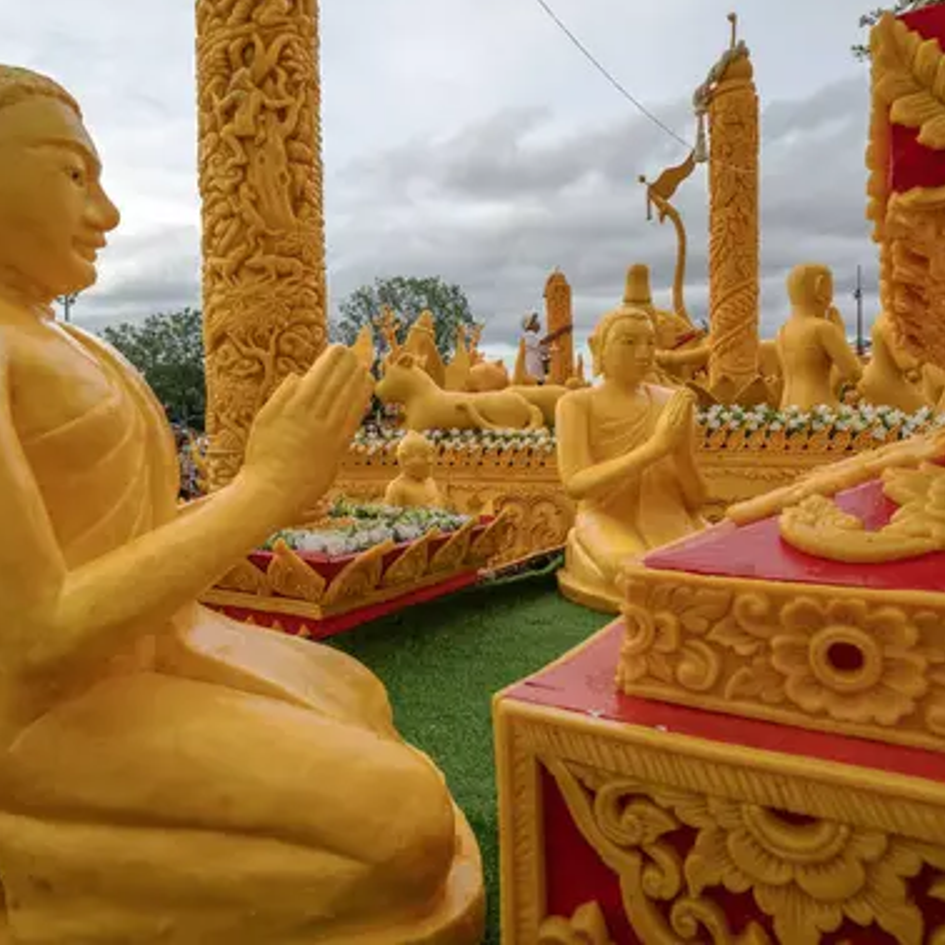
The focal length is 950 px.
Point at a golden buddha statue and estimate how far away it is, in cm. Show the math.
Pixel: (626, 461)
Endpoints: (613, 611), (636, 308)
Apparent span = sqrt((636 - 613)^2 + (611 - 308)^2) = 304 px
Physical span: about 124.7 cm
Distance from the camera = focal length * physical span / apparent span = 950 * 124.7 / 304 = 389.7 cm
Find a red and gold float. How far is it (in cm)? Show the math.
Pixel: (356, 578)
Endpoints: (206, 603), (501, 548)
Apparent span = sqrt((501 - 206)^2 + (603 - 548)^2) = 300 px
Physical span: about 113.0 cm
Distance from the camera = focal length * physical span / apparent span = 950 * 113.0 / 300 = 357.8 cm
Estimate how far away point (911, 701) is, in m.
1.623
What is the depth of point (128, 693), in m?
1.787
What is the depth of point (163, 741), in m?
1.750
